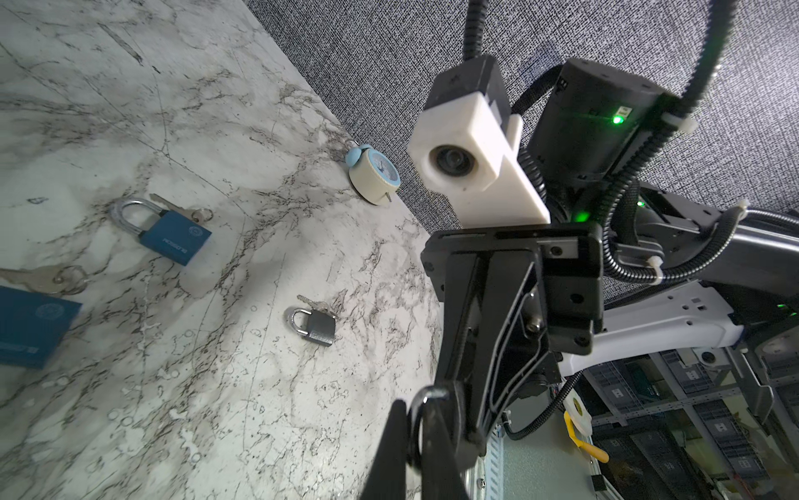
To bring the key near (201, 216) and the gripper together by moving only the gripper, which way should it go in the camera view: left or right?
left
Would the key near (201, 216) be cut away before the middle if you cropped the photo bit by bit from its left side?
yes
